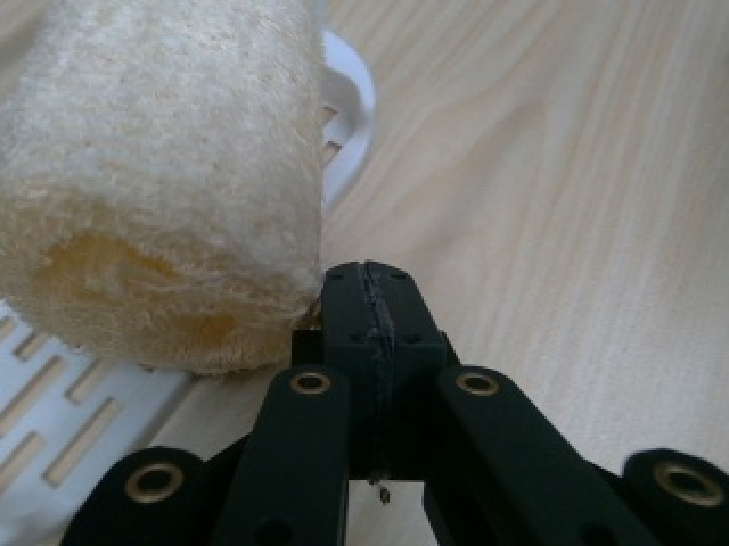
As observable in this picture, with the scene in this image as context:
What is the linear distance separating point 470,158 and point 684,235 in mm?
67

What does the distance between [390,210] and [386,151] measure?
22mm

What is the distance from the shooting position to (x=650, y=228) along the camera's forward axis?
15.7cm

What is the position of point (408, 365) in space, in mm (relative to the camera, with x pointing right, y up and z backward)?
(7, -14, -77)

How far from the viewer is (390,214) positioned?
0.147m

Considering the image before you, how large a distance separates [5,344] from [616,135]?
0.193 metres

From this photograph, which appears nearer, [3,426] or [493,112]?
[3,426]

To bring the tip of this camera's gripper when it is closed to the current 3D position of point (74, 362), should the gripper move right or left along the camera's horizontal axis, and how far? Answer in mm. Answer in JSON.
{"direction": "left", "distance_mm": 72}

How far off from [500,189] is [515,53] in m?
0.062

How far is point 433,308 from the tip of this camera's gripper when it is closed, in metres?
0.030

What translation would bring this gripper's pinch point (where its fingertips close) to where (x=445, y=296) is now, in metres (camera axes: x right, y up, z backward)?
(0.022, 0.000, -0.025)

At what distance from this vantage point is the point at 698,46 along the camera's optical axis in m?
0.195

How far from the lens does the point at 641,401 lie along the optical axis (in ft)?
0.435

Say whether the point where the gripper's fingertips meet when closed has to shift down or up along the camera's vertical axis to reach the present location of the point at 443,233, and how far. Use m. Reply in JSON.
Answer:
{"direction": "up", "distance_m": 0.018}

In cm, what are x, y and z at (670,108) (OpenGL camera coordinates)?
(10.5, 5.7, -18.0)

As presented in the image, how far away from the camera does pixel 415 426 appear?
79 mm

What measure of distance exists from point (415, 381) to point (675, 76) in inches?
6.82

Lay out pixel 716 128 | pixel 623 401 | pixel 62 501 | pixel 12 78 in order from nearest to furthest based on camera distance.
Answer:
pixel 62 501, pixel 623 401, pixel 12 78, pixel 716 128

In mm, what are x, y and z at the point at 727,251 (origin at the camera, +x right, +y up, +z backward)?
(107, 6, -156)

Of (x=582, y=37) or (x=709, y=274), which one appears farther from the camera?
(x=582, y=37)

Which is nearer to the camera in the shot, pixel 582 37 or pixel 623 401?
pixel 623 401

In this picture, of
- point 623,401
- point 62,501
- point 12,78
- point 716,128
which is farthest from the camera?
point 716,128

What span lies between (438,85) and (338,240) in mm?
71

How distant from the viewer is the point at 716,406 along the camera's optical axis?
135 millimetres

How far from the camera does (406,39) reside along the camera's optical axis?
180 mm

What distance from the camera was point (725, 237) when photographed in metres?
0.158

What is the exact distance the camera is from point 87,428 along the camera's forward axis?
110 mm
